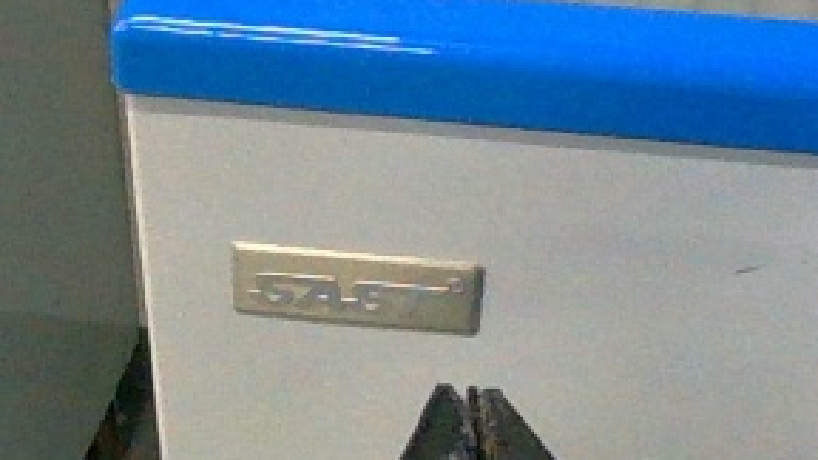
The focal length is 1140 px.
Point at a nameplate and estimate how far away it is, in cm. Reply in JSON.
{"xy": [356, 291], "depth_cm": 31.1}
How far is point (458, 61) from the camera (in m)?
0.268
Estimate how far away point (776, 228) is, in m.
0.282
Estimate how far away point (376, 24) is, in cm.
27.3
